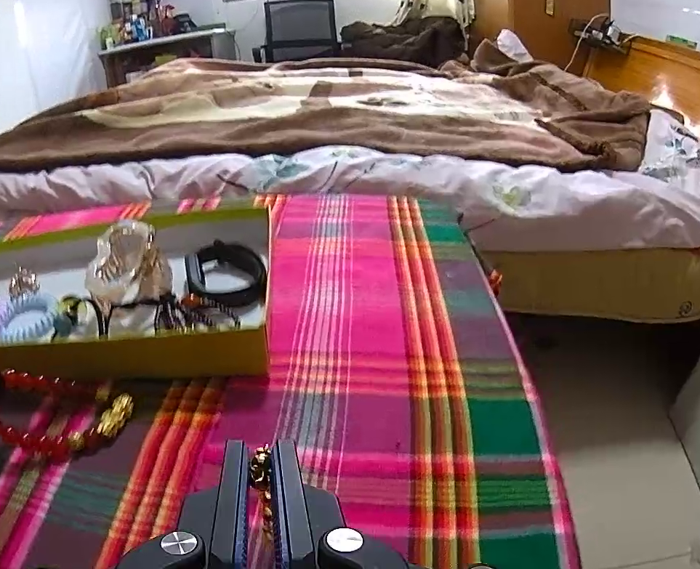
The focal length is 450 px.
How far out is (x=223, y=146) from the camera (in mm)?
751

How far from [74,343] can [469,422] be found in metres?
0.211

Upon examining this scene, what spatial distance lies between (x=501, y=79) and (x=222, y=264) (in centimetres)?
159.3

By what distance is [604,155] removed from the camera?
0.777m

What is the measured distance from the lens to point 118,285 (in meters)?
0.246

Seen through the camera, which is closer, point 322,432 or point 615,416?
point 322,432

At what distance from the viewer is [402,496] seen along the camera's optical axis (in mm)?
178

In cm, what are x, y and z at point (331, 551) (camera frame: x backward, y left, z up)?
(-6.8, 0.1, -4.6)

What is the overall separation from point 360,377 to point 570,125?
1.087 metres

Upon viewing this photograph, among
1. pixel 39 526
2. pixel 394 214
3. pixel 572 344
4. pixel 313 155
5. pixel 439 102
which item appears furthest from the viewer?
pixel 439 102

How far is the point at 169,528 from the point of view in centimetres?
15.4

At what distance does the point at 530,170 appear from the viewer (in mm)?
735

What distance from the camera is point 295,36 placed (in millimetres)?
2458

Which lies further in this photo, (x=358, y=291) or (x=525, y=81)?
(x=525, y=81)

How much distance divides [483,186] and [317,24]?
7.520 feet

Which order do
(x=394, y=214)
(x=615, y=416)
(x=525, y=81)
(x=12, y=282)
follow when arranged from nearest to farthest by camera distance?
(x=12, y=282), (x=394, y=214), (x=615, y=416), (x=525, y=81)

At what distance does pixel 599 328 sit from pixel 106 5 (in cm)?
305.0

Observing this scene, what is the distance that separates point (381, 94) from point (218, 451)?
4.195 ft

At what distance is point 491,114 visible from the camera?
1.142 meters

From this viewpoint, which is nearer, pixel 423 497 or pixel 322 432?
pixel 423 497

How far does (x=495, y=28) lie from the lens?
198.0 centimetres

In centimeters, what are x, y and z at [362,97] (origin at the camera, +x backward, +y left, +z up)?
(-120.5, -5.5, 53.2)

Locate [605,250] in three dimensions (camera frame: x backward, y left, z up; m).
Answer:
(-0.704, -0.461, 0.074)
